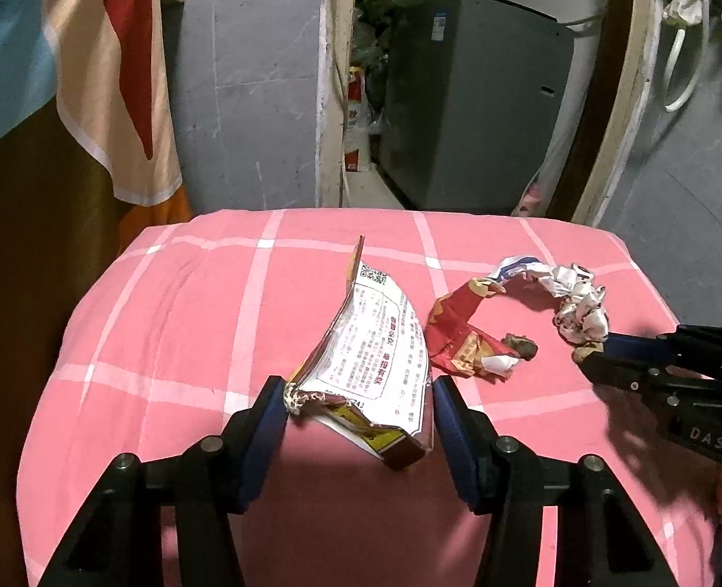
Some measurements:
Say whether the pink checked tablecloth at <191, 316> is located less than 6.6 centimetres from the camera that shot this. No.
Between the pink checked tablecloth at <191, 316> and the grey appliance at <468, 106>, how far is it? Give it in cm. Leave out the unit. 94.7
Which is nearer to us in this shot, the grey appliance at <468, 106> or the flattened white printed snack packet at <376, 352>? flattened white printed snack packet
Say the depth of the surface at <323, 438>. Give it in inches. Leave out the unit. 4.4
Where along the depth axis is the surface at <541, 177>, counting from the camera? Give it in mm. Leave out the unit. 974
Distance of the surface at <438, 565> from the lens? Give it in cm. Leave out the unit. 8.0
